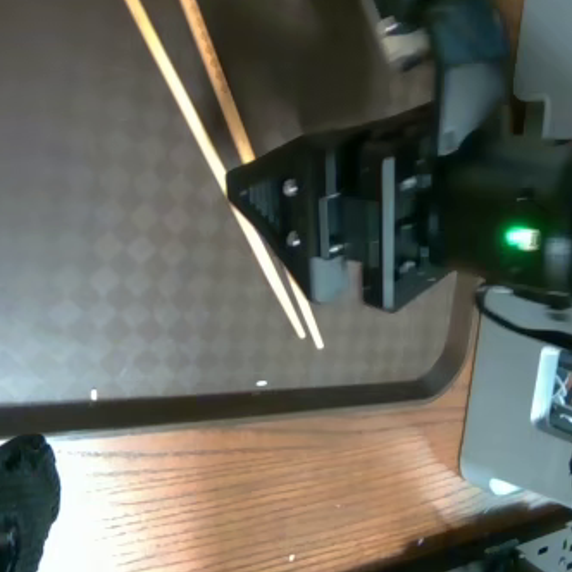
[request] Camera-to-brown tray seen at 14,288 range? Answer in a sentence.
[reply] The depth is 26.8 centimeters.
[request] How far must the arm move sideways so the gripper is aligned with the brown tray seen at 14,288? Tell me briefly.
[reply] Looks like 14.2 centimeters left.
